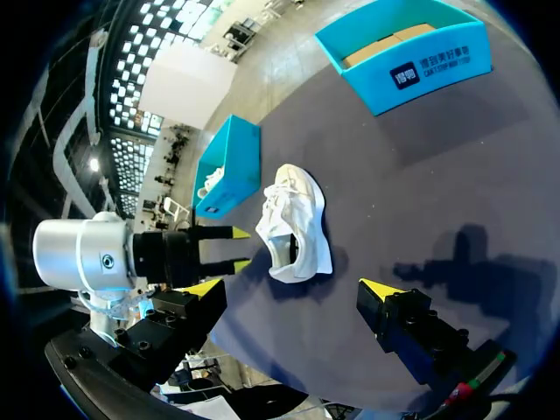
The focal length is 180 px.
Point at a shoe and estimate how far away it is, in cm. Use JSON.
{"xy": [297, 223], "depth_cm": 34.5}
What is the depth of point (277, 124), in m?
0.609
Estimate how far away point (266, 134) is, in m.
0.651
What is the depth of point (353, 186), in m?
0.360
